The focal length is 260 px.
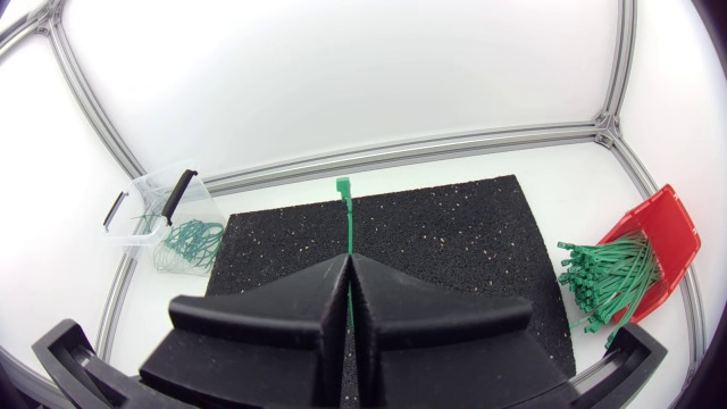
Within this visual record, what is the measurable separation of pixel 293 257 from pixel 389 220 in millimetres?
174

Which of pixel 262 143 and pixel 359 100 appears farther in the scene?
pixel 262 143

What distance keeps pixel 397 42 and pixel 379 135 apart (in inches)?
8.06

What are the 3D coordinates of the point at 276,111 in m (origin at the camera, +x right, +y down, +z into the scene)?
(-0.156, -0.164, 0.497)

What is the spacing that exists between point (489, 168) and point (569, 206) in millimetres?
188

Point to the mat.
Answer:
[456, 232]

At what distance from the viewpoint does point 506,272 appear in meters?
0.317

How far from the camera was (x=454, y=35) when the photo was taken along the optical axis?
0.369m

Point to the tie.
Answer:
(344,199)

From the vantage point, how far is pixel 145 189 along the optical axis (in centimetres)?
48.7

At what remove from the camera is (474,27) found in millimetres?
351

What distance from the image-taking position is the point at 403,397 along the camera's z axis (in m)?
0.027

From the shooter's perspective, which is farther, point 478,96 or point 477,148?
point 477,148

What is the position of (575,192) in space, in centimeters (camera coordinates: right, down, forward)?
(43.9, 0.2, 36.9)

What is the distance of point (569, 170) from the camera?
0.407 meters

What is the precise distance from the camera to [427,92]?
1.508 feet

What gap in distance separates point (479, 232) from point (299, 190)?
373mm

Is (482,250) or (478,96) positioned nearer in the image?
(482,250)

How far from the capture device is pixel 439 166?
0.506 metres
